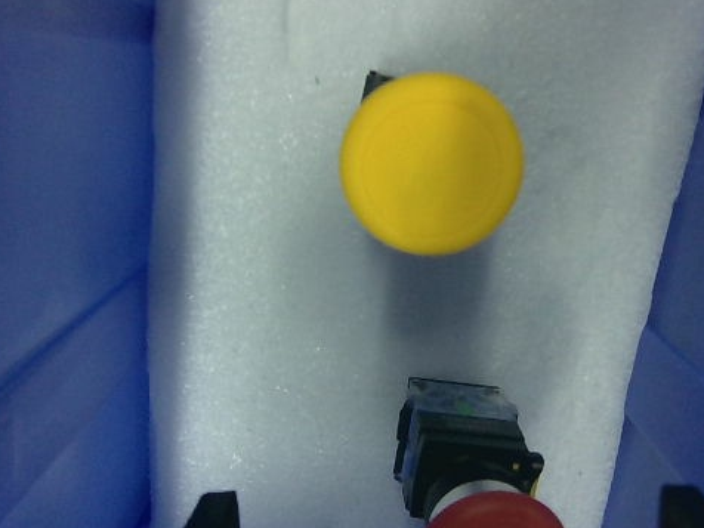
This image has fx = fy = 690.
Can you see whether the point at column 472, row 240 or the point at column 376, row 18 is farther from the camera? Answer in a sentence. Looking at the point at column 472, row 240 and the point at column 376, row 18, the one further back is the point at column 376, row 18.
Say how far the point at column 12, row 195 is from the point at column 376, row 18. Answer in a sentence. distance from the point at column 12, row 195 to the point at column 376, row 18 is roughly 11.5 centimeters
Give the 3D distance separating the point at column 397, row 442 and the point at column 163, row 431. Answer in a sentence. Taking depth into account, the point at column 397, row 442 and the point at column 163, row 431 are 8.2 centimeters apart.
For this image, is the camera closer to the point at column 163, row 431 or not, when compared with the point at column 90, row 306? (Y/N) N
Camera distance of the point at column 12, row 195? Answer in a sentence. The point at column 12, row 195 appears at a camera distance of 15.1 centimeters.
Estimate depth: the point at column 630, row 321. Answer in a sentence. The camera sees the point at column 630, row 321 at a depth of 22.9 centimeters.
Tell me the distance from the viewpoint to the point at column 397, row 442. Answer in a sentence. The distance between the lens and the point at column 397, row 442 is 24.4 centimeters.
